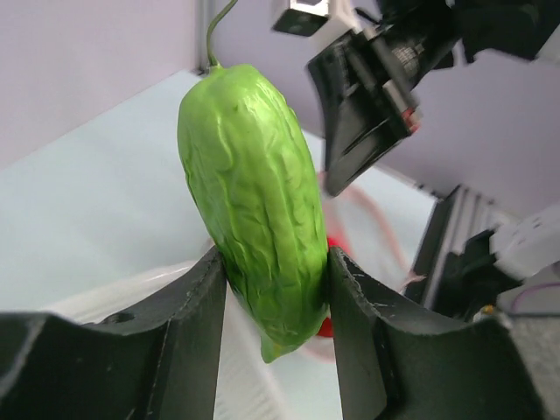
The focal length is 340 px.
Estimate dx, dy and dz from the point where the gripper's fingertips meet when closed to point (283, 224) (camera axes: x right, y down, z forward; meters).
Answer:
(0.002, -0.014, -0.030)

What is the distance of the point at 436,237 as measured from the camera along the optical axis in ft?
2.272

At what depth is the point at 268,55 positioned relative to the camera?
2.711ft

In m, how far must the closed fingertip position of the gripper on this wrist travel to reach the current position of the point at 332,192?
0.148

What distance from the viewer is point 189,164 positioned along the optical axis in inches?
4.91

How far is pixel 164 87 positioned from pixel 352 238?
0.551 meters

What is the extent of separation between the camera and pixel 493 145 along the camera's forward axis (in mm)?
700

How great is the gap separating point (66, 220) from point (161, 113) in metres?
0.313

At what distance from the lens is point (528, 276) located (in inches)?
17.97

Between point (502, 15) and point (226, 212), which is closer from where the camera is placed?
point (226, 212)

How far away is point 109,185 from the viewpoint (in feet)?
1.965

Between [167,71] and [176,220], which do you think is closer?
[176,220]

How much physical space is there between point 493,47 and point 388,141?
0.116 meters

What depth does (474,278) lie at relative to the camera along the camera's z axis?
0.496 m

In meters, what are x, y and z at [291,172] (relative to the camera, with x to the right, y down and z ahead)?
(0.003, -0.014, 0.117)

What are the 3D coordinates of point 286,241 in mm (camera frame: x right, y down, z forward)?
(1, 10, 122)

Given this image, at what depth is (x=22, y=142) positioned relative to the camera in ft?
1.938

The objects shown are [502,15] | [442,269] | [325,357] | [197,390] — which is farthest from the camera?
[442,269]

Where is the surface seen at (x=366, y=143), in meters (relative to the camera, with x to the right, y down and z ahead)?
(0.071, -0.059, 0.292)

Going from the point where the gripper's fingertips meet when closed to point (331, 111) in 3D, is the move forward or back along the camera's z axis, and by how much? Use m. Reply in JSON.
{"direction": "forward", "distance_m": 0.146}

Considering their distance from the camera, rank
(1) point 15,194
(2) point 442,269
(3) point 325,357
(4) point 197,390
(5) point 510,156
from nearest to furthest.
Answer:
(4) point 197,390
(3) point 325,357
(1) point 15,194
(2) point 442,269
(5) point 510,156

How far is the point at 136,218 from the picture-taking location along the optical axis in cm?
57.0

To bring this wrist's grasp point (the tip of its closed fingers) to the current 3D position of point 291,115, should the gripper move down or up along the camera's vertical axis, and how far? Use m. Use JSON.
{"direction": "up", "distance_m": 0.053}

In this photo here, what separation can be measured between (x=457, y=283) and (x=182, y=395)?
562mm

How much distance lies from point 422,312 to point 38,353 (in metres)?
0.072

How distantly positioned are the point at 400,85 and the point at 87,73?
1.999 feet

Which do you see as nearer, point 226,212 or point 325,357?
point 226,212
